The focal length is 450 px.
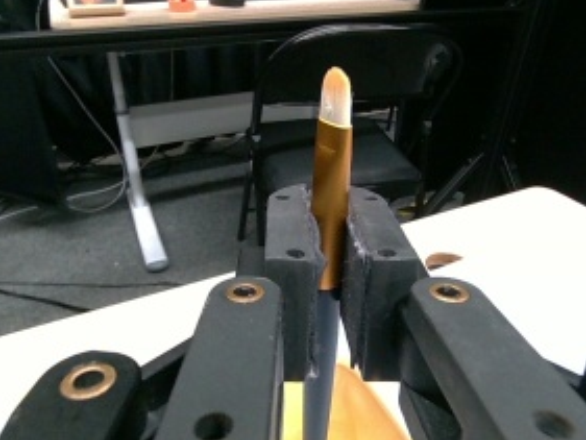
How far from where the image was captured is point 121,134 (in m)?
1.494

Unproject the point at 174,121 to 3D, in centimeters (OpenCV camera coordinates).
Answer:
(-42.2, -34.8, 161.1)

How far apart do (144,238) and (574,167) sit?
1286mm

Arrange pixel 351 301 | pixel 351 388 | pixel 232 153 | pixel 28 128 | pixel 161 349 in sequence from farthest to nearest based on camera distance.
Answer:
pixel 232 153
pixel 28 128
pixel 161 349
pixel 351 388
pixel 351 301

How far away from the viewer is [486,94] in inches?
52.32

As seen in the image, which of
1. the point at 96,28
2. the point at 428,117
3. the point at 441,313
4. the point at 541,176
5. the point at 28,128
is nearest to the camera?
the point at 441,313

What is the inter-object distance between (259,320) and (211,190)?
5.923ft

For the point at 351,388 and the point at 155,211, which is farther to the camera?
the point at 155,211

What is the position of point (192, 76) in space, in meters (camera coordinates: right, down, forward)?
(-0.386, -0.555, 1.749)

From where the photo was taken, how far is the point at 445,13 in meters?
1.115

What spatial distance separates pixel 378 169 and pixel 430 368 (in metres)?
1.043

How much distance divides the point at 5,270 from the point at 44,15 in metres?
0.801

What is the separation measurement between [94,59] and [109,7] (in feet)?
2.189

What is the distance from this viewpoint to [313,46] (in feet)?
2.704

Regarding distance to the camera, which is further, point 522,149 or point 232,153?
point 232,153

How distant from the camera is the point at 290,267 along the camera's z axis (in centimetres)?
8.1

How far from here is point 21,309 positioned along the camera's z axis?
128.1 cm

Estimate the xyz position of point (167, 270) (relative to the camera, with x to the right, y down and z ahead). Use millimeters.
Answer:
(-393, 157, 1421)

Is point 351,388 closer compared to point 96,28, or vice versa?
point 351,388

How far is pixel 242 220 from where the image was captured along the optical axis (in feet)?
4.637

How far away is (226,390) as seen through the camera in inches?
2.13

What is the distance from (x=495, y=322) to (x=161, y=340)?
0.356 meters

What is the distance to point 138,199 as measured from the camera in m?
1.628
